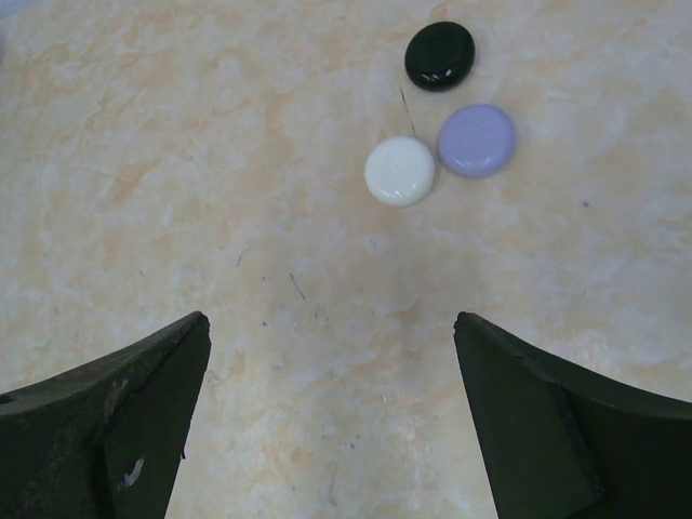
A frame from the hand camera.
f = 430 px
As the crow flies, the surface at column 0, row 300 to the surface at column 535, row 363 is 518 millimeters.
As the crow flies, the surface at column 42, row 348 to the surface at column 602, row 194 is 486 millimeters.
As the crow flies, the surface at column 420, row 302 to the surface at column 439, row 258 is 32 millimeters.
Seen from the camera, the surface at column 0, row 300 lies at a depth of 429 millimeters.
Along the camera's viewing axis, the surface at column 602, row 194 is 261 millimeters out.
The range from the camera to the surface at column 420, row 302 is 289 millimeters.
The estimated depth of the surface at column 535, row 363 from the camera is 97 millimeters.
